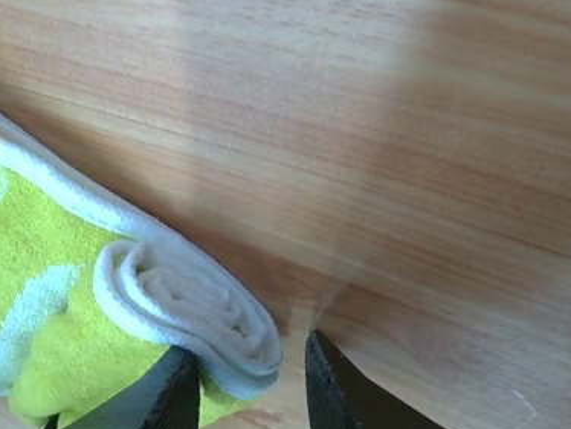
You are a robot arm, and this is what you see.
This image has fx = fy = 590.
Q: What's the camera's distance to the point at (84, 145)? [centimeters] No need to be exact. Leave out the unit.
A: 14
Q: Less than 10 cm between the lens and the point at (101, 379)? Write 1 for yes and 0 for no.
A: 0
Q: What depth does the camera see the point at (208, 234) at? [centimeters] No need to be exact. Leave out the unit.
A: 14
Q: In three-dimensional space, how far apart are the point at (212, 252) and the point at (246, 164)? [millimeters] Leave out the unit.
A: 30
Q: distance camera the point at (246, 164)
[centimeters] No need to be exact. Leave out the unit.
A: 12
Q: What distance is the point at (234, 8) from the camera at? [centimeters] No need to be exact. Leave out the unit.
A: 11
